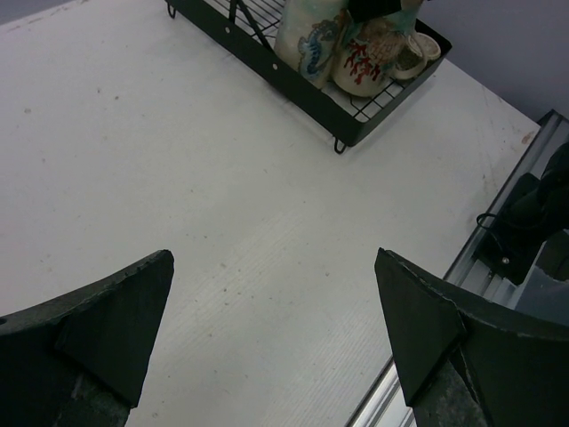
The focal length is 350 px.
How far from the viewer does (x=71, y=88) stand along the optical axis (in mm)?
469

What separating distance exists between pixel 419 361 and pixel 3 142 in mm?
514

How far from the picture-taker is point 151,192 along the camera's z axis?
16.72 inches

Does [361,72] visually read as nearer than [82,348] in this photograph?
No

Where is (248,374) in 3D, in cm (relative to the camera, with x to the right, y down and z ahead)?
(-4.3, 16.4, 35.6)

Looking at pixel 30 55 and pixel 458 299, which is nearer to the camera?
pixel 458 299

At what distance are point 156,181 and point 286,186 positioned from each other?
16.7 centimetres

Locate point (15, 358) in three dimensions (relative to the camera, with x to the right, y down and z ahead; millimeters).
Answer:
(-54, 28, 67)

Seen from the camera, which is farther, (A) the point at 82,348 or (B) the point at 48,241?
(B) the point at 48,241

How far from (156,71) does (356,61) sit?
0.29 metres

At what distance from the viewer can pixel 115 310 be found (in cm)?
10.3

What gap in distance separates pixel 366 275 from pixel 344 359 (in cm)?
10.5

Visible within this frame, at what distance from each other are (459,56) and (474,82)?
0.268 feet

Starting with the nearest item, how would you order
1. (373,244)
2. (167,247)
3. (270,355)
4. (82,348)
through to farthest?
1. (82,348)
2. (270,355)
3. (167,247)
4. (373,244)

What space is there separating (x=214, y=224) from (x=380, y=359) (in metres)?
0.25

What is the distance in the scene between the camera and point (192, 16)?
53.4 cm

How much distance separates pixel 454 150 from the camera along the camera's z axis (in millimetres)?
563

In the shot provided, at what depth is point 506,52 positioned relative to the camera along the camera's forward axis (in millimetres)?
643

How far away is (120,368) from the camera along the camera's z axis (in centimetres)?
10.5

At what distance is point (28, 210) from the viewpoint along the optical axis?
0.39 metres

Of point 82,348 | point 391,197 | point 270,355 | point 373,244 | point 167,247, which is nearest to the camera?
point 82,348

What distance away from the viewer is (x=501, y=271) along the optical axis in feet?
1.52

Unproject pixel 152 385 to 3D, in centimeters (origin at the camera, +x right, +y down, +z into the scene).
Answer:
(-13.4, 16.5, 33.5)
